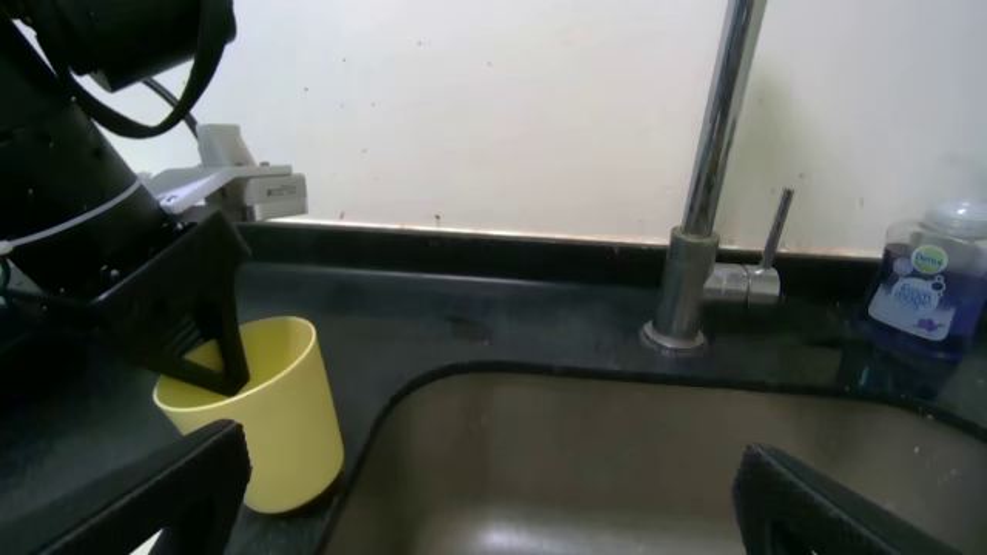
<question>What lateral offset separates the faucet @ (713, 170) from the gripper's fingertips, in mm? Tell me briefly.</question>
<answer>Maybe 160 mm right.</answer>
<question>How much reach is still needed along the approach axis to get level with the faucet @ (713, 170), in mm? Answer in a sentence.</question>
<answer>It's 302 mm.</answer>
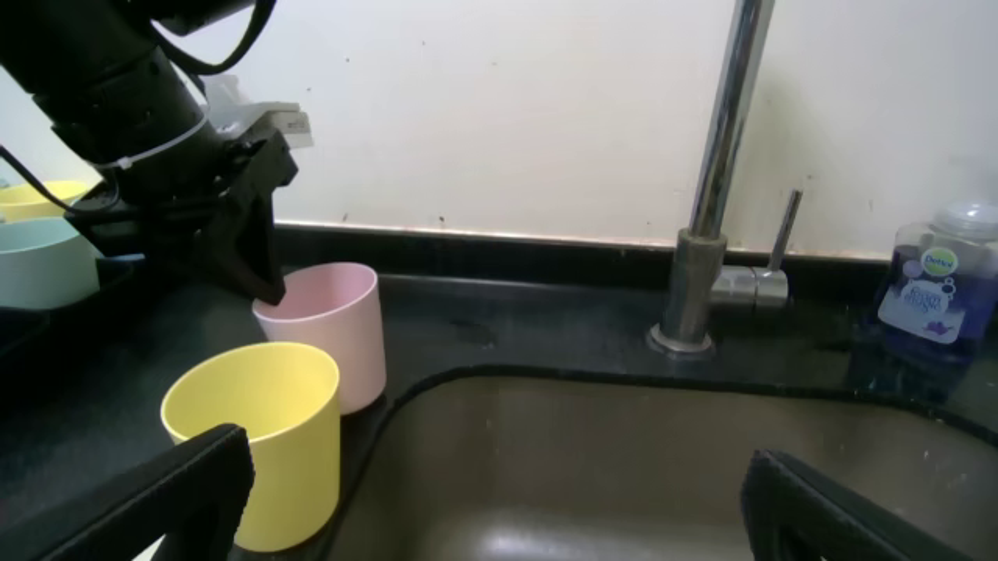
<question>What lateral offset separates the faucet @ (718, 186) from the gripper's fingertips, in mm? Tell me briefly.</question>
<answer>Maybe 160 mm right.</answer>
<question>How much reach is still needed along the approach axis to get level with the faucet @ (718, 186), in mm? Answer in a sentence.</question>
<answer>It's 301 mm.</answer>
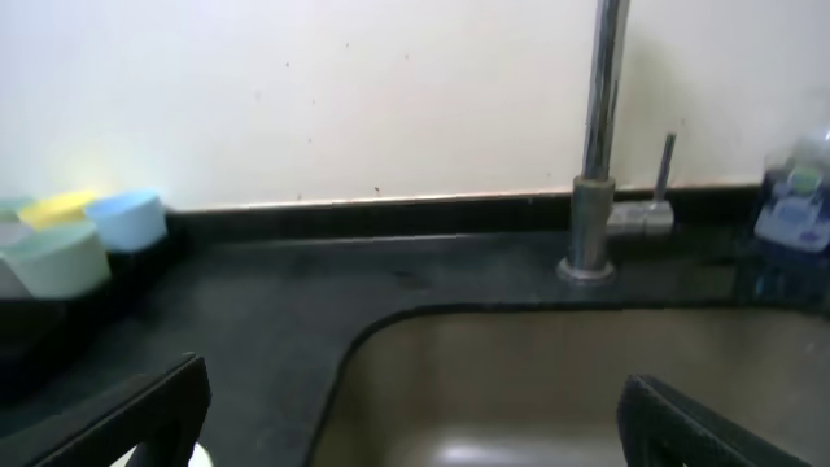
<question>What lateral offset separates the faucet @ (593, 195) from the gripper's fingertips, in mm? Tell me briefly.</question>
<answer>Maybe 161 mm right.</answer>
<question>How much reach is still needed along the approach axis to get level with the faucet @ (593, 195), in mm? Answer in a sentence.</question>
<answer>It's 295 mm.</answer>
